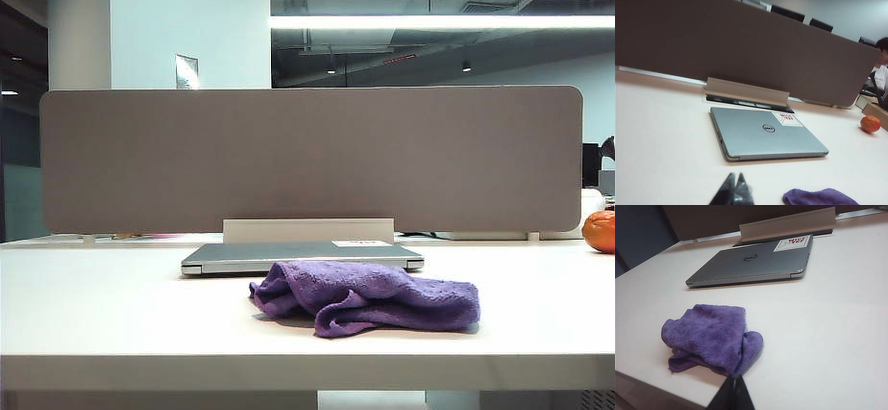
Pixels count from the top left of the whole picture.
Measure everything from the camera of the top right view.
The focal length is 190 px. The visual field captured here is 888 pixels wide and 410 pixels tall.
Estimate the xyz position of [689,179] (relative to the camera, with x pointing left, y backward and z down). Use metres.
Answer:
(0.128, -0.378, 0.148)

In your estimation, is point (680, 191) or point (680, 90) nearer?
point (680, 191)

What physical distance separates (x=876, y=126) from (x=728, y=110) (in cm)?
68.0

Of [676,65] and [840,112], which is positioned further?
[840,112]

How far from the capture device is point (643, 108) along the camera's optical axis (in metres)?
0.537

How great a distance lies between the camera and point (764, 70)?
33.05 inches

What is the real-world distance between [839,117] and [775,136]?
525 millimetres

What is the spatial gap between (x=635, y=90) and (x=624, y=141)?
9.90 inches

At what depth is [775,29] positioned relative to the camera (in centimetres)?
76.2

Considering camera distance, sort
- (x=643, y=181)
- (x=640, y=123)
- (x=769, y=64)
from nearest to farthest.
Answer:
(x=643, y=181) < (x=640, y=123) < (x=769, y=64)

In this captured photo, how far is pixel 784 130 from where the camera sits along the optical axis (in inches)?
24.71

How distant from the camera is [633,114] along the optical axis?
0.499 m

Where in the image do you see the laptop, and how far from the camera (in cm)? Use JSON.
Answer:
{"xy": [764, 132], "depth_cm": 57.8}

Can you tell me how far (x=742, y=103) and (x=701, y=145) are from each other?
0.322 meters

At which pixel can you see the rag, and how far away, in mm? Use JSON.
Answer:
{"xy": [816, 196], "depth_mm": 403}

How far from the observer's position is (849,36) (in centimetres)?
354.2

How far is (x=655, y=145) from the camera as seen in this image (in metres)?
0.429

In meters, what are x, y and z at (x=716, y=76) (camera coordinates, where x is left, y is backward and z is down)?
(0.158, -0.798, -0.110)

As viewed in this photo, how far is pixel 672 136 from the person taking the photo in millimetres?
473
